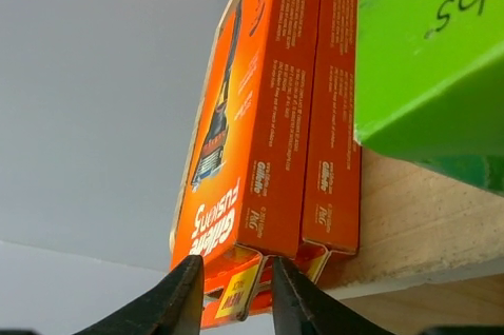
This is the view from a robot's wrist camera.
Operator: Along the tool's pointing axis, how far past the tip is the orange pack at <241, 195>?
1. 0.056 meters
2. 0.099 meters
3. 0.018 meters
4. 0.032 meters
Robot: 3
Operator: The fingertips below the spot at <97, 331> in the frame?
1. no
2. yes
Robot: 1
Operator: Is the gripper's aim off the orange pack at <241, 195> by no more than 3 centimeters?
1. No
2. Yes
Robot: 2
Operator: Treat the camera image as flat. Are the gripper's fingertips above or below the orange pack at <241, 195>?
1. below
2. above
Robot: 1
